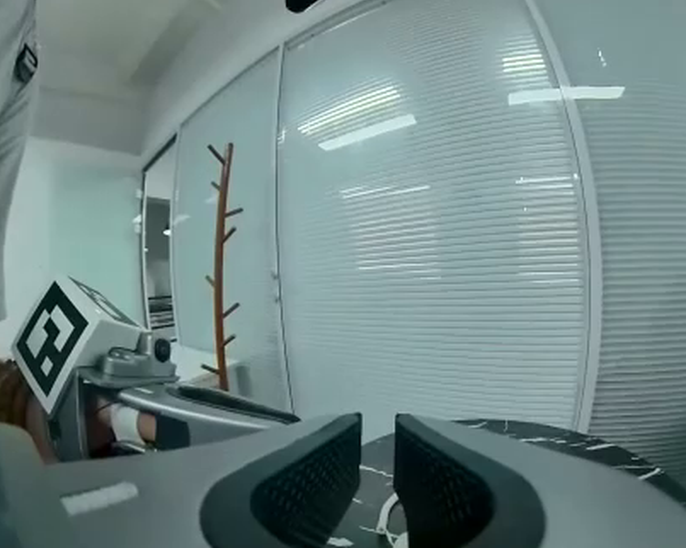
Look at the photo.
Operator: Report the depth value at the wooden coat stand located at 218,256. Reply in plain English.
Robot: The z-distance from the camera to the wooden coat stand located at 218,256 is 36.6 in.
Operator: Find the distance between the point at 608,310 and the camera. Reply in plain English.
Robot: The point at 608,310 appears at a camera distance of 16.9 in.
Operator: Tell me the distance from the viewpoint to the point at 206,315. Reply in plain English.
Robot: The distance between the lens and the point at 206,315 is 55.1 in.
